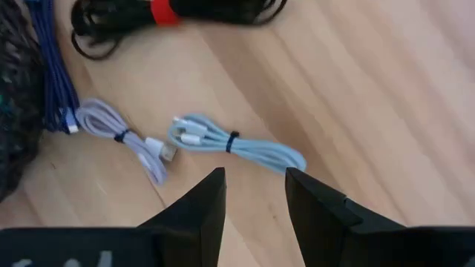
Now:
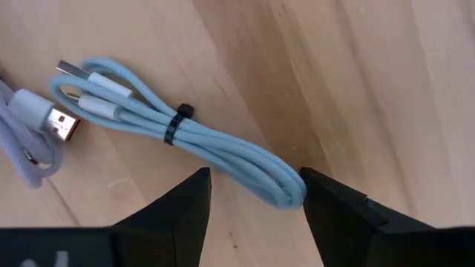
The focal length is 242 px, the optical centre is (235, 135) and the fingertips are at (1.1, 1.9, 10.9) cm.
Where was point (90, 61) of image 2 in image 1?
[186, 115]
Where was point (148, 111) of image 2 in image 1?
[216, 136]
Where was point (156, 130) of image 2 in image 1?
[221, 145]
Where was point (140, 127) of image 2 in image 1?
[212, 146]
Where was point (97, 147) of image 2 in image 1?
[185, 165]
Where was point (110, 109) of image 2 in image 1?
[198, 137]
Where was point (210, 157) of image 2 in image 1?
[252, 154]
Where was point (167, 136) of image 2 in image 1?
[227, 148]
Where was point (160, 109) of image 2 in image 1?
[222, 134]
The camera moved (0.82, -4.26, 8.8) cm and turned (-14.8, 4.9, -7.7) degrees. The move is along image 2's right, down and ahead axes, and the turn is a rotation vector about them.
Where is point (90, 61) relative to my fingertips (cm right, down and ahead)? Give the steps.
Match in image 1: (186, 115)
Lens distortion: small
Without the rotation = (186, 115) rotated by (14.8, -4.9, 7.7) degrees = (168, 40)
Parallax in x = 168 - 90 = 78 px
Pixels from centre = 168 - 235 = -67 px
Depth = (focal length * move right - pixels from centre * move ahead) / parallax = (242 * 0.82 - (-67) * 8.8) / 78 = (198.44 - (-589.6)) / 78 = 788.04 / 78 = 10.1 cm
Right of the camera = (x - centre x) * depth / focal length = (90 - 235) * 10.1 / 242 = -6.1 cm
Down from the camera = (y - centre y) * depth / focal length = (61 - 135) * 10.1 / 242 = -3.1 cm
Offset = (right, down, depth) - fingertips = (-6.1, -3.1, 10.1) - (1.1, 1.9, 10.9) = (-7.2, -5.0, -0.8) cm
Between the fingers? no
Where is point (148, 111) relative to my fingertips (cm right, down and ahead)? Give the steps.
Match in image 1: (216, 136)
Lens distortion: small
Without the rotation = (216, 136) rotated by (14.8, -4.9, 7.7) degrees = (198, 68)
Parallax in x = 198 - 148 = 50 px
Pixels from centre = 198 - 235 = -37 px
Depth = (focal length * move right - pixels from centre * move ahead) / parallax = (242 * 0.82 - (-37) * 8.8) / 50 = (198.44 - (-325.6)) / 50 = 524.04 / 50 = 10.5 cm
Right of the camera = (x - centre x) * depth / focal length = (148 - 235) * 10.5 / 242 = -3.8 cm
Down from the camera = (y - centre y) * depth / focal length = (111 - 135) * 10.5 / 242 = -1.0 cm
Offset = (right, down, depth) - fingertips = (-3.8, -1.0, 10.5) - (1.1, 1.9, 10.9) = (-4.9, -2.9, -0.4) cm
Between the fingers? no
